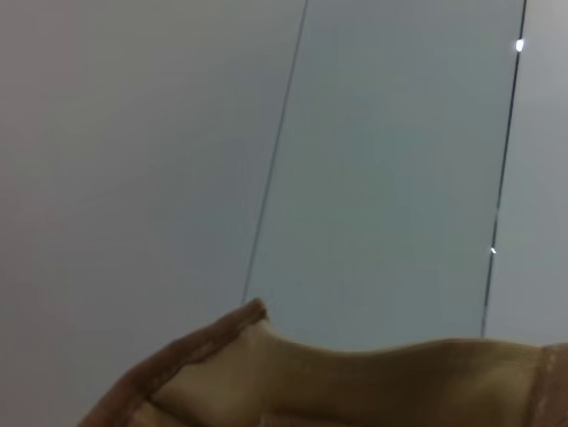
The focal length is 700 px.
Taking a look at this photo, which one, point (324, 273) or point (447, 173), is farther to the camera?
point (447, 173)

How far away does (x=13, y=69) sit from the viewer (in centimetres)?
44.0

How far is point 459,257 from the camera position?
0.80 m

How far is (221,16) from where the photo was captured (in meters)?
0.56

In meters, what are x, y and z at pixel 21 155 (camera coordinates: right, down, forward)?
(-0.165, -0.036, 0.444)

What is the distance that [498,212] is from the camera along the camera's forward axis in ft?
2.85

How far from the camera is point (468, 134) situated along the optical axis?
826 mm

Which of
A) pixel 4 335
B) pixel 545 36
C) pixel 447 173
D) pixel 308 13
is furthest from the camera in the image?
pixel 545 36

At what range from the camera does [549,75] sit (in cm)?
89.6

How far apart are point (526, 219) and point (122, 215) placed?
1.778 feet

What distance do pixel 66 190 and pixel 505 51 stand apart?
636 millimetres

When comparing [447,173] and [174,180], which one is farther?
[447,173]

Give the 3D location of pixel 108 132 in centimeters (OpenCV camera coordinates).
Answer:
(-12.1, -5.6, 48.7)

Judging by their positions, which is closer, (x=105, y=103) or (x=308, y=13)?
(x=105, y=103)

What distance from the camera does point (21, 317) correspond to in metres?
0.44

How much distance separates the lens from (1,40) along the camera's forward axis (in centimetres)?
43.6

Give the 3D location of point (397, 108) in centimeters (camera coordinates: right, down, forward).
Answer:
(11.7, -10.9, 72.7)

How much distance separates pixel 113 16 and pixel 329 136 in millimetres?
235

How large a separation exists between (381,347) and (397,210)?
0.14 metres

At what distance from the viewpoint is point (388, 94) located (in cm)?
71.7

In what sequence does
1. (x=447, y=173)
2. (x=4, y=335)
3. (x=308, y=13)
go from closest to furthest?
(x=4, y=335) → (x=308, y=13) → (x=447, y=173)

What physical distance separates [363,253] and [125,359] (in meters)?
0.27

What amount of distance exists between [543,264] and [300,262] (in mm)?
357
